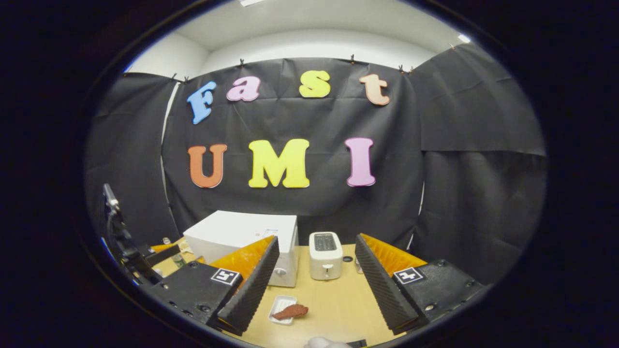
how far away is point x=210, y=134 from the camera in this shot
Around 30.5 inches.

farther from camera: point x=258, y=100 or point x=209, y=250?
Point x=258, y=100.

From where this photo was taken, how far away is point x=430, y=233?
Around 26.1 inches.

